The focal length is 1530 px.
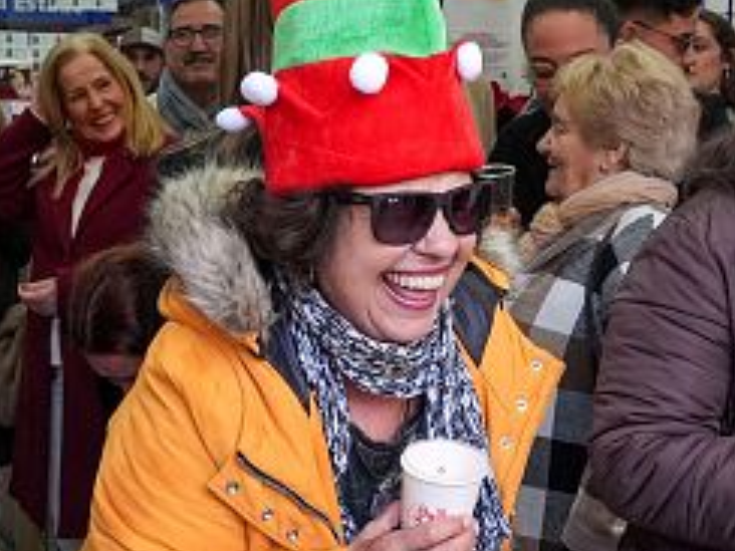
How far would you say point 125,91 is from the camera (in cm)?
401

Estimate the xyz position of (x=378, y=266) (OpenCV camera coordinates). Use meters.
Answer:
(0.01, -0.01, 1.64)

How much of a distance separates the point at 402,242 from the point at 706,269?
327 millimetres

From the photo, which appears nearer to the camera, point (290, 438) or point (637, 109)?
point (290, 438)

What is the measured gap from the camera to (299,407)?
164 cm

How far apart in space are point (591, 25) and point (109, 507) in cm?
215

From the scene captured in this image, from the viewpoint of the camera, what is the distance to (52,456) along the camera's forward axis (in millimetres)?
4078

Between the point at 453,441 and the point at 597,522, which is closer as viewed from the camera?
the point at 453,441

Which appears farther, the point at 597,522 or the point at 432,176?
the point at 597,522

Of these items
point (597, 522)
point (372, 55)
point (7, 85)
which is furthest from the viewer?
point (7, 85)

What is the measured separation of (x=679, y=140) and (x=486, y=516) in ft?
3.70

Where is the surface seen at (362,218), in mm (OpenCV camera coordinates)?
(-4, -61, 1641)

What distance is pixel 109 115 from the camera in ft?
13.1

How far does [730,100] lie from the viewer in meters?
3.96

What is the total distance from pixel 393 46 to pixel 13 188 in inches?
117

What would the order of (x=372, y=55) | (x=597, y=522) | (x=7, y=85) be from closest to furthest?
(x=372, y=55), (x=597, y=522), (x=7, y=85)

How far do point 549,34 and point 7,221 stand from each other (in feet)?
5.80

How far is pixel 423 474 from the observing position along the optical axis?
1.44m

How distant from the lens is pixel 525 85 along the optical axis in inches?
253

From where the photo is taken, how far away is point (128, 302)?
97.9 inches

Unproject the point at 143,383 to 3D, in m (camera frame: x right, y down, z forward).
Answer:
(-0.24, 0.12, 1.69)

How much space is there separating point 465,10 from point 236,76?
402cm

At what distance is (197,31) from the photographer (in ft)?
13.2
